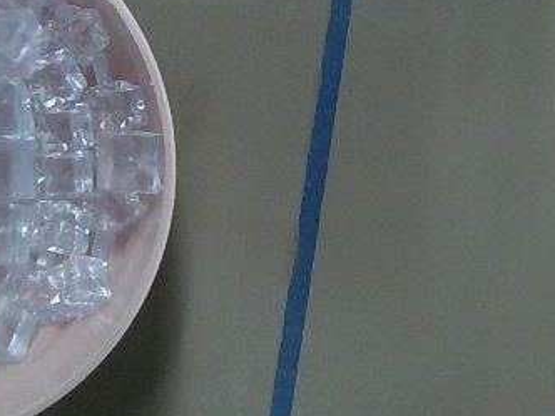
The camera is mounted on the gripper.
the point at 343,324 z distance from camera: 37.7 centimetres
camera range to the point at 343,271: 37.3 centimetres
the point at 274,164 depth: 36.7 centimetres
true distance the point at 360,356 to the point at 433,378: 3.7 centimetres
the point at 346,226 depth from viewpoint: 37.0 centimetres
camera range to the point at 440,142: 36.5 centimetres
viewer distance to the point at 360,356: 37.8 centimetres
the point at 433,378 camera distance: 37.9 centimetres
